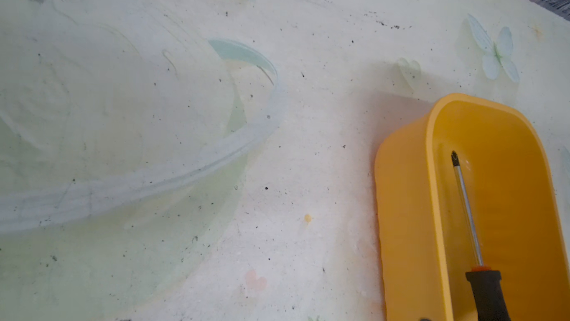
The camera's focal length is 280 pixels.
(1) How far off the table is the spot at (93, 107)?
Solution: 0.0 cm
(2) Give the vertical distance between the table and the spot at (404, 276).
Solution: 3.2 cm
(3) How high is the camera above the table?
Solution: 19.1 cm
